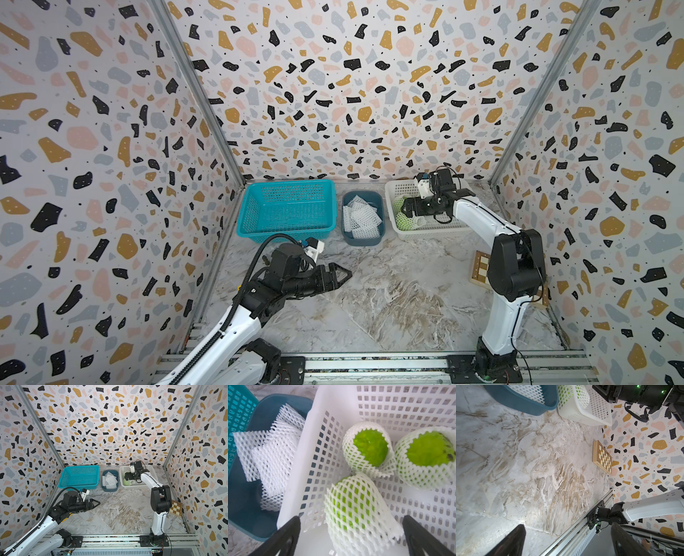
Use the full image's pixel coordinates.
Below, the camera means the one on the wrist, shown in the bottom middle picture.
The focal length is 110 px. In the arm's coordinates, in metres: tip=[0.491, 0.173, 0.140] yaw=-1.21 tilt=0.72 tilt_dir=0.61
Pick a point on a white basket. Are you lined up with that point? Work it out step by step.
White basket: pixel (334, 387)
Going straight down, the gripper lands at: (357, 514)
Gap right in the picture ~ -0.028 m
Gap up in the picture ~ 0.152 m
Picture right, in the arm's axes = (cos(yaw), sin(yaw)) = (cos(-1.21), sin(-1.21)) = (0.353, -0.936)
Picture up, in the arm's axes = (-sin(yaw), cos(yaw)) = (0.936, 0.353)
Move = gap right * picture right + gap up * picture up = -0.028 * (0.353, -0.936) + 0.152 * (0.936, 0.353) = (0.132, 0.080) m
Goal = tip + move = (0.491, 0.173) + (0.132, 0.080) = (0.623, 0.253) m
Distance to move = sqrt(0.132**2 + 0.080**2) = 0.154 m
Lined up (within 0.02 m)? 0.154 >= 0.02, so no
